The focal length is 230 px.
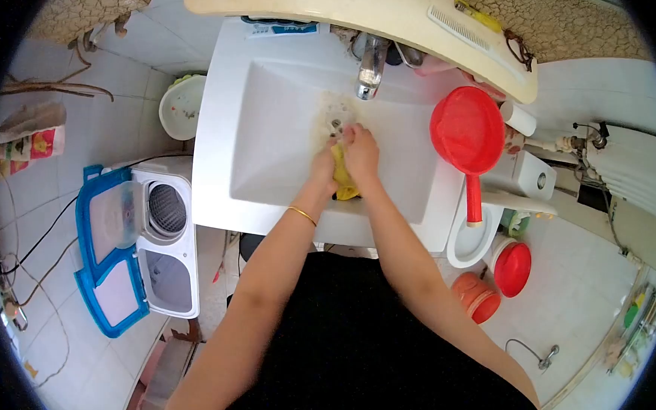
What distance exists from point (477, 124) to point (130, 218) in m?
0.89

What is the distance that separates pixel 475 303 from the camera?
1264 mm

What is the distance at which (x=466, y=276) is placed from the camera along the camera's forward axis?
1520 millimetres

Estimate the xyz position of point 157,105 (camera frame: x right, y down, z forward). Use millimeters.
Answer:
(-654, -377, 638)

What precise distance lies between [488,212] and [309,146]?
1.03 meters

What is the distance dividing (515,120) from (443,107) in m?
0.34

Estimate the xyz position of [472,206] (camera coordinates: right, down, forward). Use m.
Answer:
(0.292, 0.003, 0.402)

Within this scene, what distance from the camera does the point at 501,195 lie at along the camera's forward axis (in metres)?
0.93

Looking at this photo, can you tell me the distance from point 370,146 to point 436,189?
188mm

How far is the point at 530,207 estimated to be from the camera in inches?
37.90

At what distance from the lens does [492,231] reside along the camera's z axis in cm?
103.8

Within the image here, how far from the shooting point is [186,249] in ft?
2.05

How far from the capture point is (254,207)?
0.44 meters

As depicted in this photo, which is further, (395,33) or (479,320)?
(479,320)

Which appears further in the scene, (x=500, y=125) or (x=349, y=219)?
(x=349, y=219)

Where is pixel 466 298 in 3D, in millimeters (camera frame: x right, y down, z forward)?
(1012, 687, 1366)

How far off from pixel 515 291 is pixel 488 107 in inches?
60.78

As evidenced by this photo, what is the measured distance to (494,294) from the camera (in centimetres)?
122.6

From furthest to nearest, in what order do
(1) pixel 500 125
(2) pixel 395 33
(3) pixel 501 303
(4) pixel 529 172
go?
(3) pixel 501 303 → (4) pixel 529 172 → (1) pixel 500 125 → (2) pixel 395 33

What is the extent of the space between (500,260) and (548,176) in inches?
31.64

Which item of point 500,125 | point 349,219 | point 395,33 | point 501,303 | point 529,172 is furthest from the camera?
point 501,303

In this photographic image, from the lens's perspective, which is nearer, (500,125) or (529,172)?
(500,125)

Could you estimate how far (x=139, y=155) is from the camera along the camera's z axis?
66.1cm
